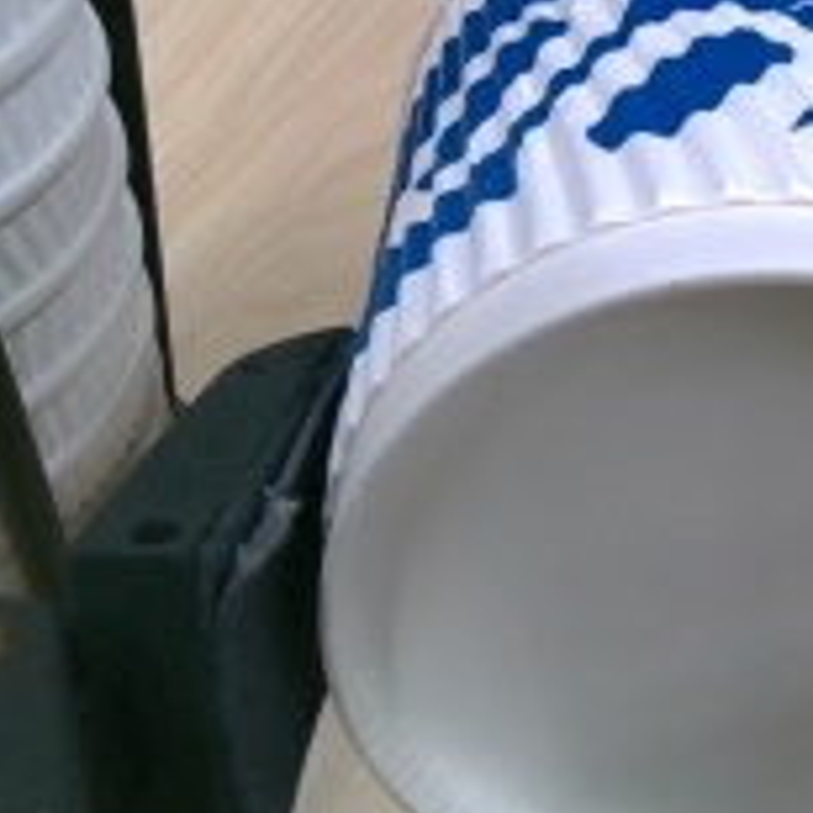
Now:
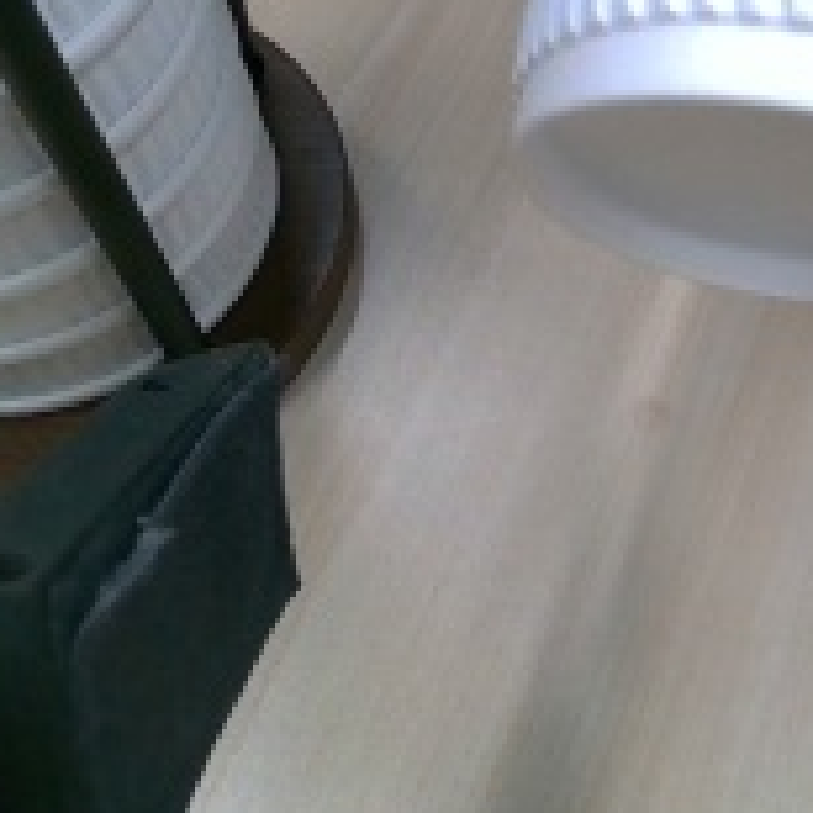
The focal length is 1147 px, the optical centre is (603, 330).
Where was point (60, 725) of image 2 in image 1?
on the gripper
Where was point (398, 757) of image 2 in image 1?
out of view
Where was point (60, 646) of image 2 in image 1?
on the gripper
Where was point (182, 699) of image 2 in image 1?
on the gripper
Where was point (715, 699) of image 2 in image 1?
out of view
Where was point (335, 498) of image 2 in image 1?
out of view
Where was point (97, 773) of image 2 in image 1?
on the gripper
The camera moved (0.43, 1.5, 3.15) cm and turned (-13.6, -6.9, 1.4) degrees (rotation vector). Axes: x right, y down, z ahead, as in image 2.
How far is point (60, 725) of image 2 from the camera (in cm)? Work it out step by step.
Match in image 1: it moves with the camera, so can't triangulate
Estimated depth ~ 6.4 cm
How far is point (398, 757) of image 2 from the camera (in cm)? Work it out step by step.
Match in image 1: out of view, so can't triangulate
Estimated depth ~ 16.2 cm
